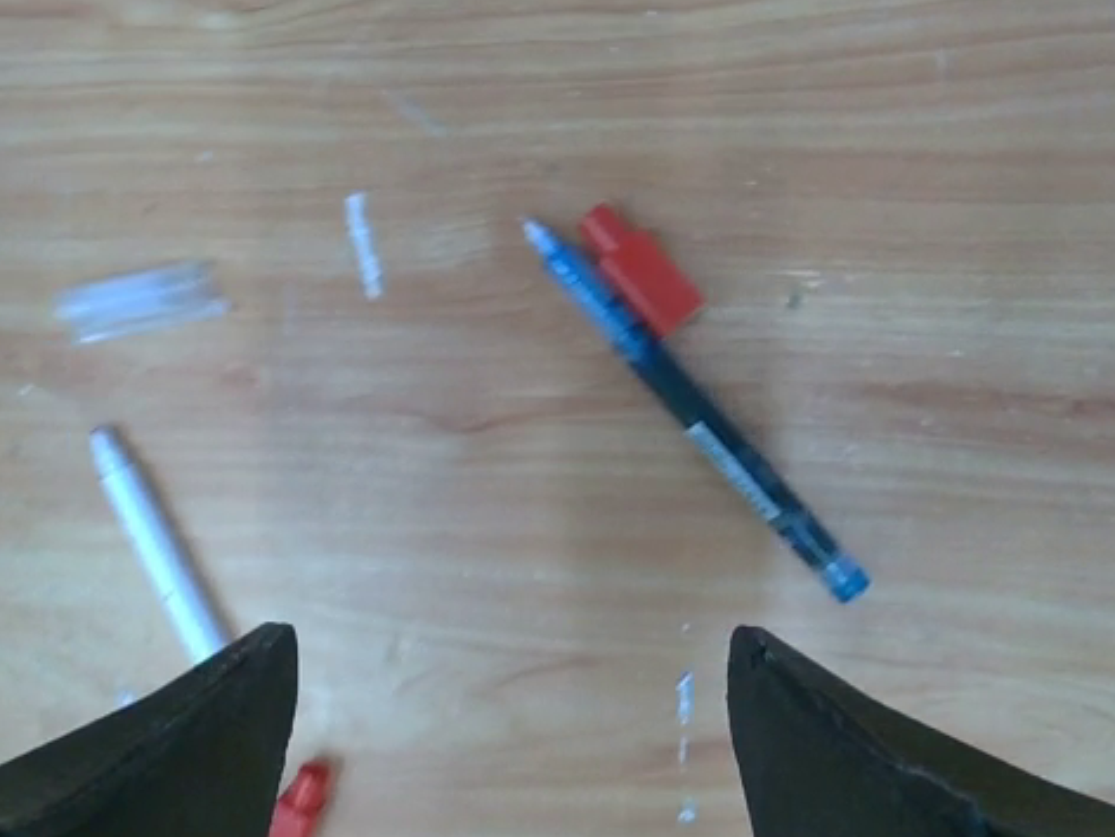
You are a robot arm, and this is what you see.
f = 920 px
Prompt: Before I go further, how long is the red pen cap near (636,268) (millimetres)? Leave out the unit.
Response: 33

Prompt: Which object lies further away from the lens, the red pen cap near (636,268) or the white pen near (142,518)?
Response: white pen

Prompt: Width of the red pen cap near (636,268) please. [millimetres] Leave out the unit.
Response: 13

